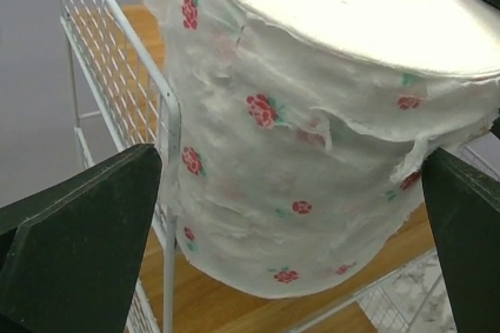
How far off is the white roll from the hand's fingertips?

Approximately 2.2 inches

